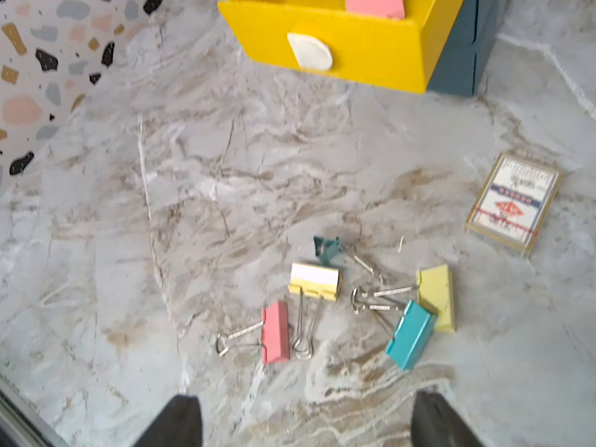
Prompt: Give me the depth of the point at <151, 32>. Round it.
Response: That's 0.76 metres.

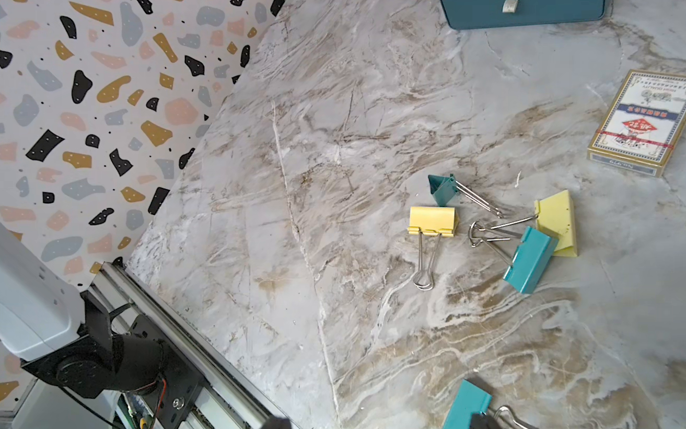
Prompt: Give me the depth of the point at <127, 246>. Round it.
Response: That's 0.76 metres.

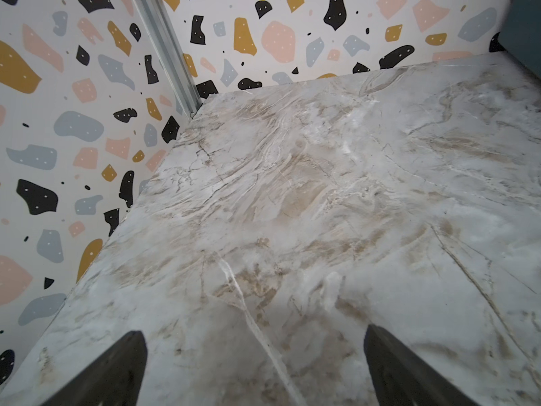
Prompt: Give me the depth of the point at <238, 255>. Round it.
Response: That's 0.21 metres.

